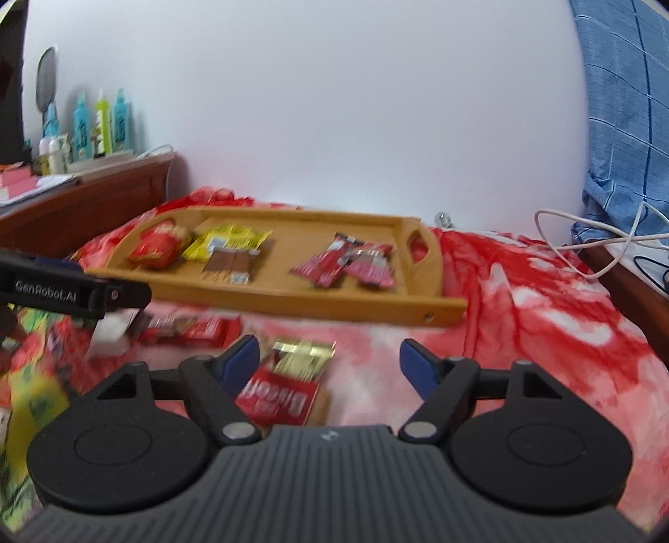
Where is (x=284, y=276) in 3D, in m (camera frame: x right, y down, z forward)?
(-0.046, 0.010, 0.310)

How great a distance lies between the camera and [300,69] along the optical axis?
56.0 cm

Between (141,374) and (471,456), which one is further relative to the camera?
(141,374)

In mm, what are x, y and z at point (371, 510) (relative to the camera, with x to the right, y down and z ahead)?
(6, 37, 36)

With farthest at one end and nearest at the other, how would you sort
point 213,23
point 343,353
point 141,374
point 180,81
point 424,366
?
point 180,81 → point 213,23 → point 343,353 → point 424,366 → point 141,374

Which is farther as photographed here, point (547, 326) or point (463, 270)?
point (463, 270)

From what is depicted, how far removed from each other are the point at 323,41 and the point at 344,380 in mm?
631

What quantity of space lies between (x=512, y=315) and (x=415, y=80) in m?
0.486

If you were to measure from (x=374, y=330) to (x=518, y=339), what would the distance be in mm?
123

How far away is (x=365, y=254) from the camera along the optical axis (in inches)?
11.51

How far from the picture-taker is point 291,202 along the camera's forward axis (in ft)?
2.261

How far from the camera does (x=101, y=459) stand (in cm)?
3.8

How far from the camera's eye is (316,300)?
9.53 inches

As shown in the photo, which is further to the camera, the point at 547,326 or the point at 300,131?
the point at 300,131

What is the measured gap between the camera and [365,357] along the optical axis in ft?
0.700

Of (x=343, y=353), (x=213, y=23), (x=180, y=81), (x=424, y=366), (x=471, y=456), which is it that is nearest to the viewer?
(x=471, y=456)

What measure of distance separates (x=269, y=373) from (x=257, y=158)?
0.594m

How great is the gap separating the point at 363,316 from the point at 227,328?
0.349ft

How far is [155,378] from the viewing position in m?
0.077

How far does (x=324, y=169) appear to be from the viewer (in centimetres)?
64.0

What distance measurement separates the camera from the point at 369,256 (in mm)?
290

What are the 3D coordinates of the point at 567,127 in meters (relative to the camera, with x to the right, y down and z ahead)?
(0.480, -0.281, 0.449)

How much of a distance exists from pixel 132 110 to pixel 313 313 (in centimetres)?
87.6
